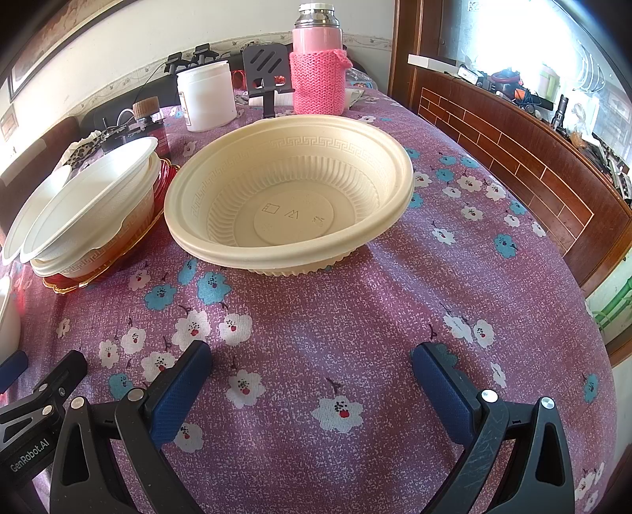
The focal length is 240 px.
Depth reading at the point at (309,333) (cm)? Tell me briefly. Around 11.7 centimeters.
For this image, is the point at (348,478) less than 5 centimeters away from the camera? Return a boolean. false
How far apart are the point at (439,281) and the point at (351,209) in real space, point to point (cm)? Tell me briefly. Best guess: 7.8 centimeters.
